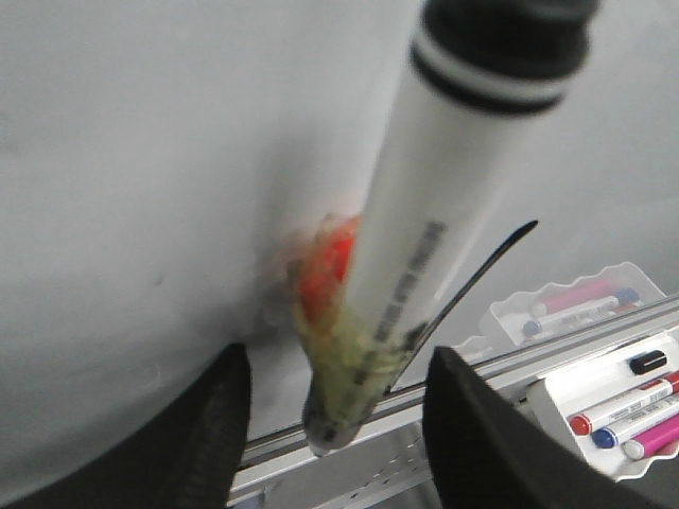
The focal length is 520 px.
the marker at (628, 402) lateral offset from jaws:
Right 9.6 inches.
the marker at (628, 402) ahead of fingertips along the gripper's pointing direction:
10.3 inches.
